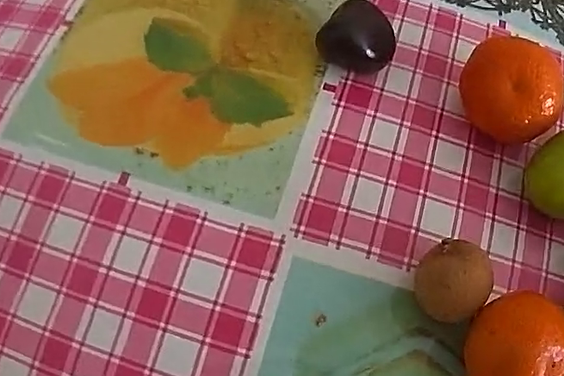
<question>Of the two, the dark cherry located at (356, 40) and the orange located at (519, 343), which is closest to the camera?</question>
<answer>the orange</answer>
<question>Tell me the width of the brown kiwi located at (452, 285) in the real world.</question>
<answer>0.026 m</answer>
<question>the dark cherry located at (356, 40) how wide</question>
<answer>0.028 m</answer>
